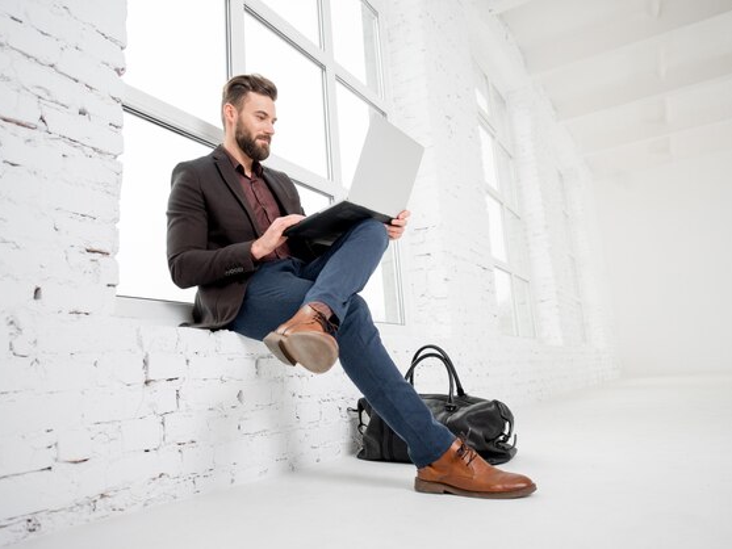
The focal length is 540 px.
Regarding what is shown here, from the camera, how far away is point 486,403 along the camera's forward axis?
70.2 inches

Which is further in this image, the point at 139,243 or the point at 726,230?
the point at 726,230

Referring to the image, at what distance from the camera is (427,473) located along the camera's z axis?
4.41 ft

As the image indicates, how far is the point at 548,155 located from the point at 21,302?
6340 millimetres

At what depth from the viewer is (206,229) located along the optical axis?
5.10 feet

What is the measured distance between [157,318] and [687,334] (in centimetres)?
879

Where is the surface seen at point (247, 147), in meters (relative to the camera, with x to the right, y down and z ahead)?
(-0.38, -0.41, 1.75)

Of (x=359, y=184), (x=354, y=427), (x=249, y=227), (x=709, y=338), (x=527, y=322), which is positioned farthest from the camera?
(x=709, y=338)

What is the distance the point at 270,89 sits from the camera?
180cm

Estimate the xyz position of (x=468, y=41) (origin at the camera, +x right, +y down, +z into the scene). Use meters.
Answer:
(0.78, -1.78, 4.15)

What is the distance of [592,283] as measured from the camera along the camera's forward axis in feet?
25.3

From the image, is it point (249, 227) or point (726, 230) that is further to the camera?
point (726, 230)

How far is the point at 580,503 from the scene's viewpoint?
3.84ft

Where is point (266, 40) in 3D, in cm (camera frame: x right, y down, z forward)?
(-44, -102, 235)

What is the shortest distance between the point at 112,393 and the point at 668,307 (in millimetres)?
9041

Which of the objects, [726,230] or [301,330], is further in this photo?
[726,230]

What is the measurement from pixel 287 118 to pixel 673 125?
6.98m

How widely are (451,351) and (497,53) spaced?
3.23 metres

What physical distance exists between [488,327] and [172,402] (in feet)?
8.26

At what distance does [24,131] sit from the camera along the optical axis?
3.75 feet

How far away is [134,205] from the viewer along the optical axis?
1.63m

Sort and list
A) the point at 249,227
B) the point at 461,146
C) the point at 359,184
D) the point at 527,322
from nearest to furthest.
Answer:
the point at 359,184 < the point at 249,227 < the point at 461,146 < the point at 527,322

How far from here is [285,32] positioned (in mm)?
2408
